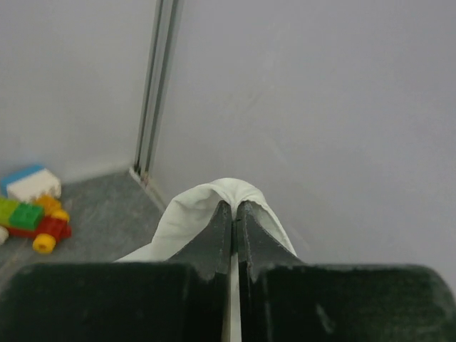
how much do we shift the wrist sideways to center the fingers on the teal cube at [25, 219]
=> Left: 0.295 metres.
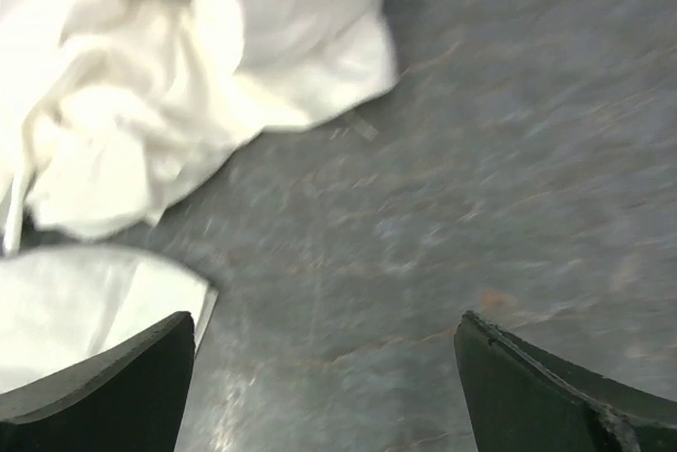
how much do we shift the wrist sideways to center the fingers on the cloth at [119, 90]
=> Left: 0.132 metres.
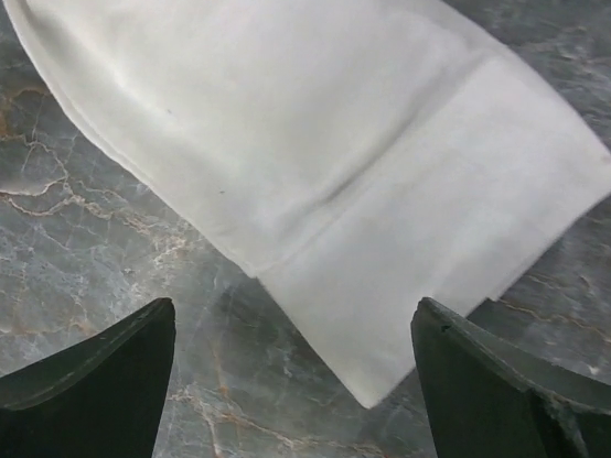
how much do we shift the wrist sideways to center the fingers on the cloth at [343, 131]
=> Right: 0.016 metres.
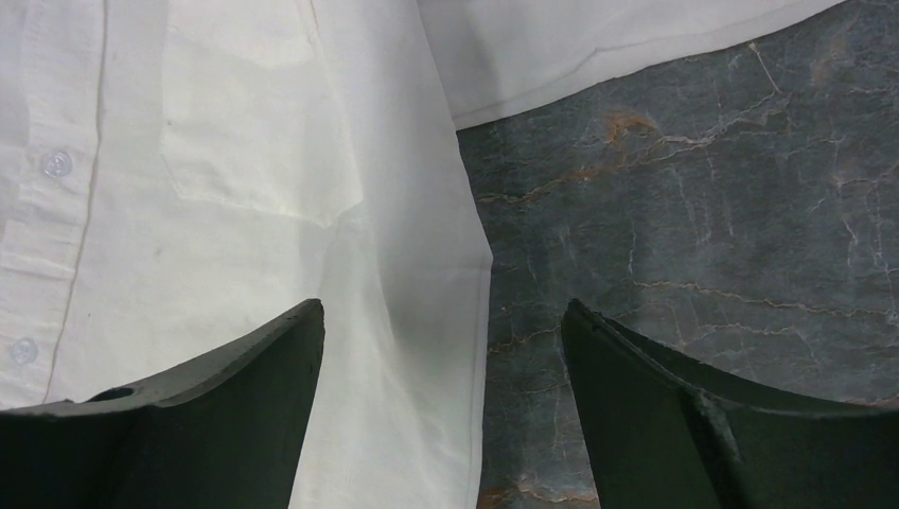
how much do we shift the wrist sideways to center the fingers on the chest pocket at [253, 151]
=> Left: 0.084 metres.
